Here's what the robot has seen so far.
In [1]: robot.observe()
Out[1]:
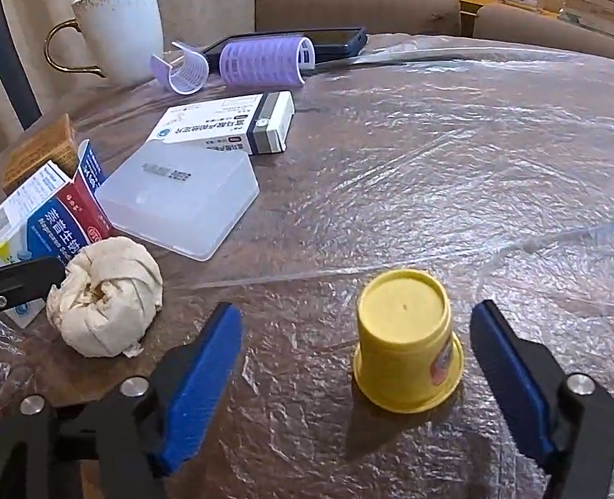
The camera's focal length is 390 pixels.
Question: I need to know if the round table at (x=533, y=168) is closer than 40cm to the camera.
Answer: yes

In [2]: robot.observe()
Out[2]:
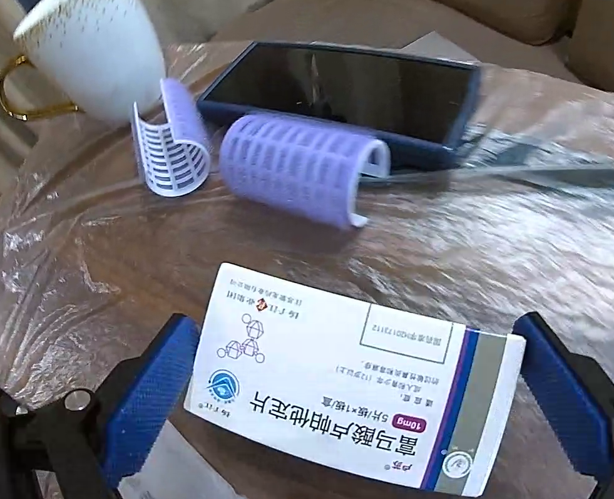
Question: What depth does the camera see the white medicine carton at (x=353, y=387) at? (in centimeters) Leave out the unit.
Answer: 10.1

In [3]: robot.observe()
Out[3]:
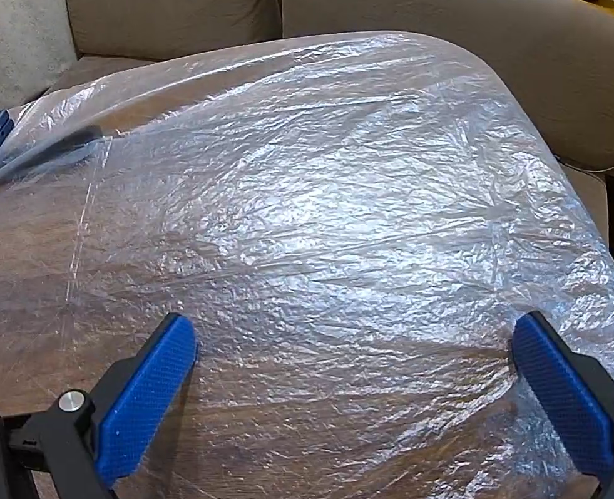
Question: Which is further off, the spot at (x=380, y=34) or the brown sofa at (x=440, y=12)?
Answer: brown sofa at (x=440, y=12)

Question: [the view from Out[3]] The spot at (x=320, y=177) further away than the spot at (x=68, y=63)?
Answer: no

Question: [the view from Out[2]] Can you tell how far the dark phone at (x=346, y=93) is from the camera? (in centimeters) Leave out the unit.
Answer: 18.8

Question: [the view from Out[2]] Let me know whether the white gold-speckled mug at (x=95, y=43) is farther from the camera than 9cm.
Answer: yes

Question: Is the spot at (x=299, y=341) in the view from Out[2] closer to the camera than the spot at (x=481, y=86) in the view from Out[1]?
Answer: yes

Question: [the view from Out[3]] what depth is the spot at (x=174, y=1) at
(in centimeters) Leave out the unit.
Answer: 87.4

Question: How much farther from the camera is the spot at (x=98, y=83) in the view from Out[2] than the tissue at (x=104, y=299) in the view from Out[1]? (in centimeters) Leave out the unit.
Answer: 7.3

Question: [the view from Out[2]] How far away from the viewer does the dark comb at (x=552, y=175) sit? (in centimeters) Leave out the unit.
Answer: 15.1

